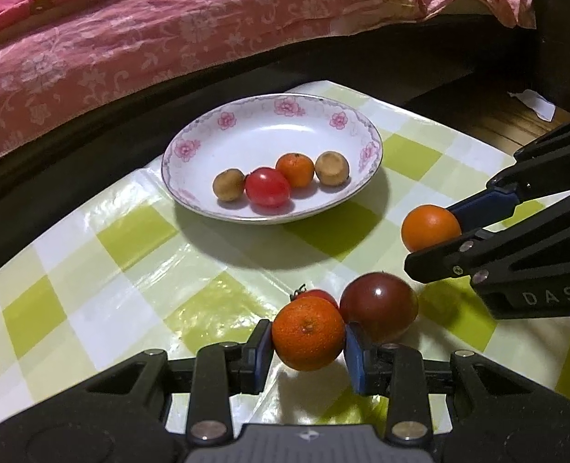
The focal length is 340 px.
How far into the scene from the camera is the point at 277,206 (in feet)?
0.84

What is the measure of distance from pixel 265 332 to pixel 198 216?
0.16 m

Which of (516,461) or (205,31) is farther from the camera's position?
(205,31)

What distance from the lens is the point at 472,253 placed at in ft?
0.41

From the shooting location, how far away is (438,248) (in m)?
0.15

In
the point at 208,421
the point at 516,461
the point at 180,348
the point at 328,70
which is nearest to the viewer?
the point at 516,461

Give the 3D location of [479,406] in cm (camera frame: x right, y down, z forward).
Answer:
(4.1, 3.7, 5.7)

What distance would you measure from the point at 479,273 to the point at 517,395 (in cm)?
6.4

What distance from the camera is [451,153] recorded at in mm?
304

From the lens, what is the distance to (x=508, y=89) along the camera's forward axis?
110.1cm

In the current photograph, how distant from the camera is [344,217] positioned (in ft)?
0.86

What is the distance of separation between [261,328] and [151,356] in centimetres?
5.9

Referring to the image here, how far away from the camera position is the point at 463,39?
25.57 inches

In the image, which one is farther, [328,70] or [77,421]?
[328,70]

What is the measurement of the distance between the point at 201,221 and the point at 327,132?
5.80 inches

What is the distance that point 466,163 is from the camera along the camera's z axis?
29.2 cm

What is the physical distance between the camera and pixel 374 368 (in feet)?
0.34

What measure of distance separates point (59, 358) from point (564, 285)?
272 millimetres

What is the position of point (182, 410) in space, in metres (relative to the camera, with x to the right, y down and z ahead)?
(-0.059, 0.098, 0.165)

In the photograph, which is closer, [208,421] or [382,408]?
[208,421]

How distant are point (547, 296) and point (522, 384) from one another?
36 mm

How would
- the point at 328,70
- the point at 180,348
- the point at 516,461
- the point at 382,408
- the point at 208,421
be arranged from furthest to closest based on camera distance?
the point at 328,70 > the point at 180,348 > the point at 382,408 > the point at 208,421 > the point at 516,461

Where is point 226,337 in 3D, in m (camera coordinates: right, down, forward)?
(-0.036, 0.064, 0.198)
